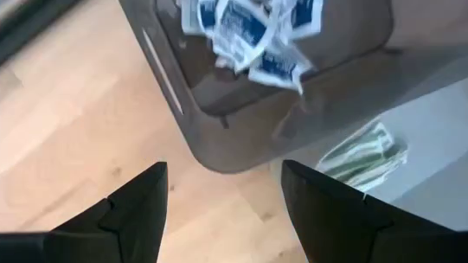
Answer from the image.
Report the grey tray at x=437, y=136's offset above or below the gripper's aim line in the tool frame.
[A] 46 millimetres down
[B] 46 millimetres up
A

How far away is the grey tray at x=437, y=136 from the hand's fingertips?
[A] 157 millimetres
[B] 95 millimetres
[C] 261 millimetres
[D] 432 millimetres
C

